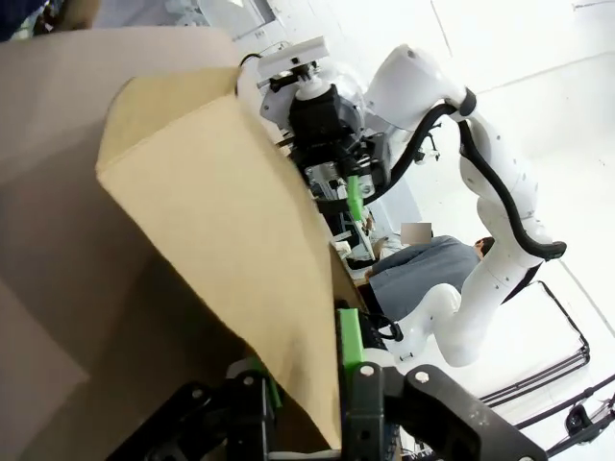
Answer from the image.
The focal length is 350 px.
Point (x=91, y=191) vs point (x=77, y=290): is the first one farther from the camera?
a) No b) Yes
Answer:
b)
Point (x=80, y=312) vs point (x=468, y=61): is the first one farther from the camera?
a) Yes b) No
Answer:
b)
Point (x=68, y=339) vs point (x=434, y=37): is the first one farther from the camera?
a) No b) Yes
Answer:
a)
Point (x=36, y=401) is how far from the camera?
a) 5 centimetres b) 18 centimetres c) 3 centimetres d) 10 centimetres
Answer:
d)
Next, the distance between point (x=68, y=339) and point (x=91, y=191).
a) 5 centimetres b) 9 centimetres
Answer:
b)
